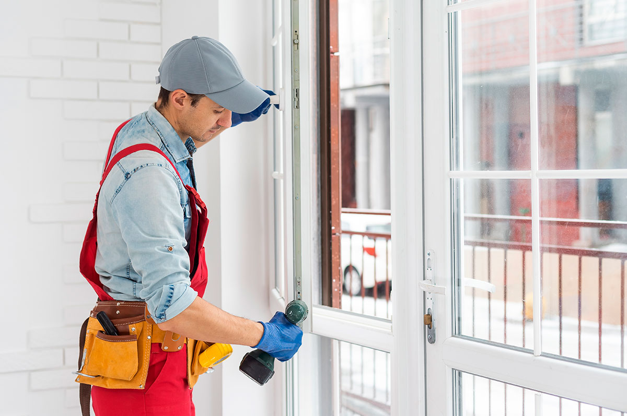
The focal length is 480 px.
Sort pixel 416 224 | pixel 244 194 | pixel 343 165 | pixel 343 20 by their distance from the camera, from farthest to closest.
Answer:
pixel 343 165
pixel 343 20
pixel 244 194
pixel 416 224

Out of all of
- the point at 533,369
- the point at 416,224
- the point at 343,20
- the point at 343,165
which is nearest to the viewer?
the point at 533,369

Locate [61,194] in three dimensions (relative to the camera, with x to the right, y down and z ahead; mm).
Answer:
(-1154, -62, 2191)

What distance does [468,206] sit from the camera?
137 cm

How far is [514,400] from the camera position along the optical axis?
1.29 metres

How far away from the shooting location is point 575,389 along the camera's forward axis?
113cm

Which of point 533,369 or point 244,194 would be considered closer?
point 533,369

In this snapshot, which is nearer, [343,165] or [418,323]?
[418,323]

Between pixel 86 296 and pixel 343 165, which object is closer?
pixel 86 296

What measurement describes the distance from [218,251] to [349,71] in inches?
220

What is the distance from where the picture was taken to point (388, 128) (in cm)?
736

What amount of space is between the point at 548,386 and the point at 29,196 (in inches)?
84.7

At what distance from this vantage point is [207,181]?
6.68ft

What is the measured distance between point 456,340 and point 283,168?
73cm

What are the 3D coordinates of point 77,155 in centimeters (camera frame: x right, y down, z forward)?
(-109, -24, 220)

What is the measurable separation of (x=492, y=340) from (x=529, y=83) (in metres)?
0.70

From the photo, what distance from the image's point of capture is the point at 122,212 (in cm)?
116

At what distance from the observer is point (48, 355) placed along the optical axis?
2.19m

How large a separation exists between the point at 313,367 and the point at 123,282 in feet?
2.99

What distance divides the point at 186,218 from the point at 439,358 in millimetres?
842

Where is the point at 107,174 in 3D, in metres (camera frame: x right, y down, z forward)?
(-0.56, -0.09, 1.29)

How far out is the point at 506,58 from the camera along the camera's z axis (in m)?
1.28

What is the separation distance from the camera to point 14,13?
210 centimetres
